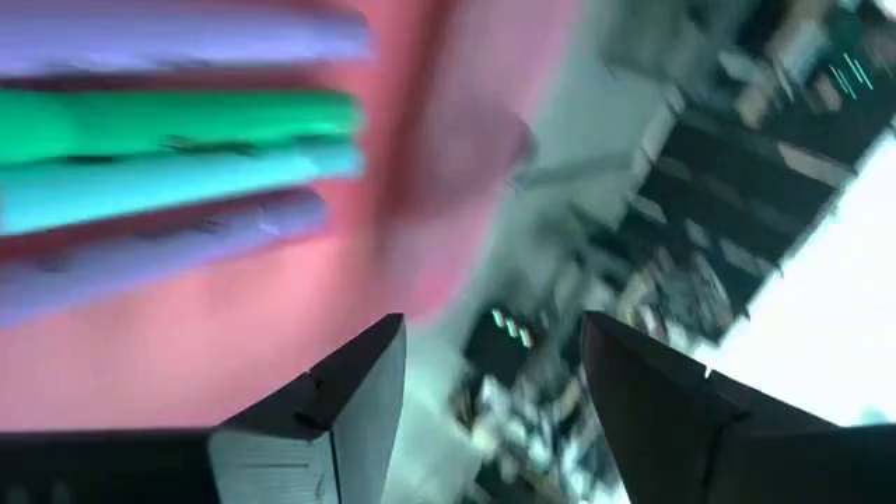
Horizontally, the lavender marker at (53, 282) is offset from the gripper to the left.
To be level with the lavender marker at (53, 282), the gripper must still advance 1.6 cm.
On the wrist cam picture, the lavender marker at (53, 282) is away from where the fingers aim, vertically, by 0.5 cm up.
